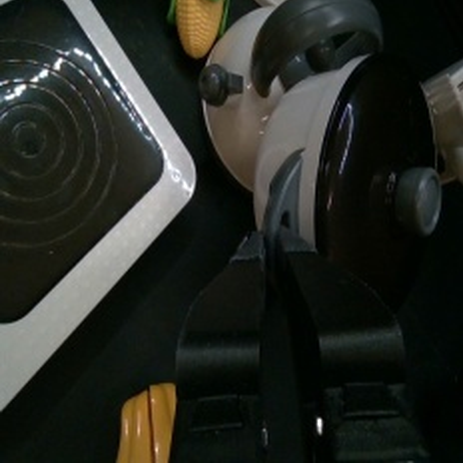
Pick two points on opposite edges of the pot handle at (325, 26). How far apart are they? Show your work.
Physical size ≈ 7.8 cm
Endpoints: (253, 57), (374, 6)
Size in pixels = √((374 - 253)² + (57 - 6)²) = 131 px
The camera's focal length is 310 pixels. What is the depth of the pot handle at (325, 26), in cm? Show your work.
Distance = focal length × physical size / size in pixels = 310 × 7.8 / 131 = 18.5 cm
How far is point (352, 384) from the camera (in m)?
0.07
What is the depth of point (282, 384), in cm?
25.1
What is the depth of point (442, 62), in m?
0.46
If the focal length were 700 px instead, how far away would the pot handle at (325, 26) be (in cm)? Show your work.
Distance = focal length × physical size / size in pixels = 700 × 7.8 / 131 = 41.7 cm
